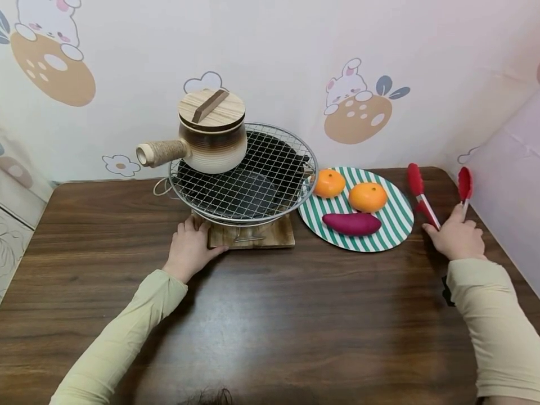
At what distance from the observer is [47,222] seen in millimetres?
533

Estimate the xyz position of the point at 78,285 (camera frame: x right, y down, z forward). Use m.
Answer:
(-0.373, 0.182, 0.464)

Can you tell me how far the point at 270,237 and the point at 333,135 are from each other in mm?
284

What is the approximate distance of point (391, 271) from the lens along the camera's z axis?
1.817ft

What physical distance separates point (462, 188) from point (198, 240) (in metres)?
0.598

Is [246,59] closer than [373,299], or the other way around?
[373,299]

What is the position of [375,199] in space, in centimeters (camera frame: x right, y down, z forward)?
(21.6, -0.7, 59.0)

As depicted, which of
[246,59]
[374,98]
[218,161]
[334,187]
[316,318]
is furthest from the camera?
[246,59]

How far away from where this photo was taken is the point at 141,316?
34.6cm

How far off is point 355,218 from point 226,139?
31.9 cm

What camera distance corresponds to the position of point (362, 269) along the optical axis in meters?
0.551

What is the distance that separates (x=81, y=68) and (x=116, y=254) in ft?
1.265

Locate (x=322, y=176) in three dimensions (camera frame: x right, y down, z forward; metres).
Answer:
(0.115, -0.066, 0.611)

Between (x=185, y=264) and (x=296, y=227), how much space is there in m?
0.267

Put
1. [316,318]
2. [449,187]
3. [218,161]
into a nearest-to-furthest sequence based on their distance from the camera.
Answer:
[218,161] → [316,318] → [449,187]

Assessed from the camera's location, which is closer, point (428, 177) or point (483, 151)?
point (483, 151)

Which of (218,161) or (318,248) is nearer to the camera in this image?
(218,161)

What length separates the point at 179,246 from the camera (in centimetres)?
44.5

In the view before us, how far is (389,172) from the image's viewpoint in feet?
2.340

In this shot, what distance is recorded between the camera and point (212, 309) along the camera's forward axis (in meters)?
0.473

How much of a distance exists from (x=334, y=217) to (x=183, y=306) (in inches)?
14.09

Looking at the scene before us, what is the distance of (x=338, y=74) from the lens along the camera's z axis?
1.621ft

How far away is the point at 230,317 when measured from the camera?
1.538 ft
